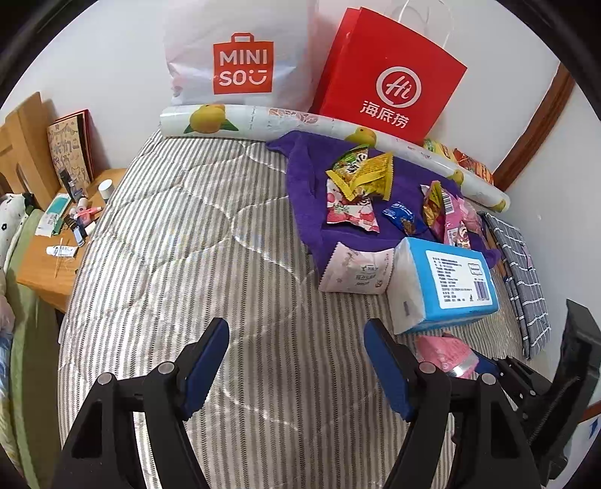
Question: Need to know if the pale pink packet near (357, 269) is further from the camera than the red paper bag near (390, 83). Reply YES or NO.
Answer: NO

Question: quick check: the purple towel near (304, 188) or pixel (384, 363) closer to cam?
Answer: pixel (384, 363)

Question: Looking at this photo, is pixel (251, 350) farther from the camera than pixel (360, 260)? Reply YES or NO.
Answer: NO

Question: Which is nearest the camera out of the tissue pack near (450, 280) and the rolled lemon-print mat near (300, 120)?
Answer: the tissue pack

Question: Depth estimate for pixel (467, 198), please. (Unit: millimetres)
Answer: 461 mm

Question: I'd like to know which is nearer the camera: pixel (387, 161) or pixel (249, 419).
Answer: pixel (249, 419)

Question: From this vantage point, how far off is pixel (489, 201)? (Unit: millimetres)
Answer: 448 mm

